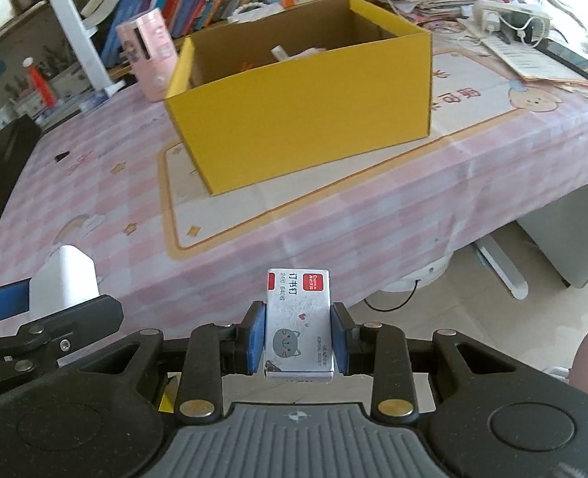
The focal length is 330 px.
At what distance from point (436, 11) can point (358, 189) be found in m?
0.55

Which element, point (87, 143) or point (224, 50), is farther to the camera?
point (87, 143)

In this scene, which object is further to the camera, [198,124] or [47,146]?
[47,146]

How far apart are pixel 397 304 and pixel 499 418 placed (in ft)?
3.34

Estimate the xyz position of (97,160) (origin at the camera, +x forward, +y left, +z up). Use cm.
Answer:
(45.6, 31.0, 12.2)

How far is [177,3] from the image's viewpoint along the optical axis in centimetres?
61.8

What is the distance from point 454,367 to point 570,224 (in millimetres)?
1031

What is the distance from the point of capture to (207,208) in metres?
0.33

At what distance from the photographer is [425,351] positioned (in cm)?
8.5

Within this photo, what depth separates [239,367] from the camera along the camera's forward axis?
0.09 m

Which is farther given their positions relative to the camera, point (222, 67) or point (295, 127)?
point (222, 67)

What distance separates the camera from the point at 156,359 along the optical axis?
7.8 cm

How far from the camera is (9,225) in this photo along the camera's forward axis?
41.9 centimetres

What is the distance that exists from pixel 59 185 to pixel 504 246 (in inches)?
49.93

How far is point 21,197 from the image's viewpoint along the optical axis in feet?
1.53

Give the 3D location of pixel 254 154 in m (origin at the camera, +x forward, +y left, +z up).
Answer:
(0.306, 0.037, 0.078)

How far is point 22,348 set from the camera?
0.08m

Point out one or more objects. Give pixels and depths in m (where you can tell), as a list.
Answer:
- power strip (510, 18): 0.437 m
- small staple box (297, 323): 0.125 m
- phone (574, 56)
- charger block (64, 282): 0.136 m
